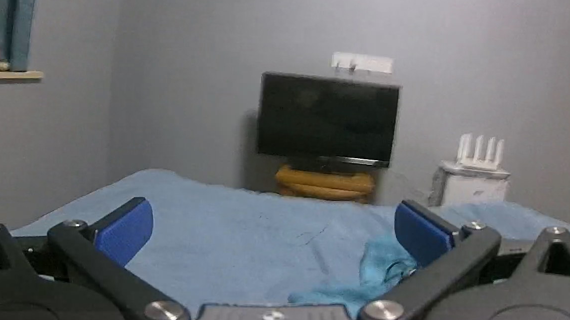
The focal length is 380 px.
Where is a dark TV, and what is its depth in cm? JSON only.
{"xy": [326, 120], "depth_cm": 226.4}
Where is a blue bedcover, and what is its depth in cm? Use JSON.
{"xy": [220, 245], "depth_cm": 92.7}
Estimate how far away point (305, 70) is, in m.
2.453
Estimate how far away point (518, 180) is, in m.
2.124
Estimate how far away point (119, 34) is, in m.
2.770
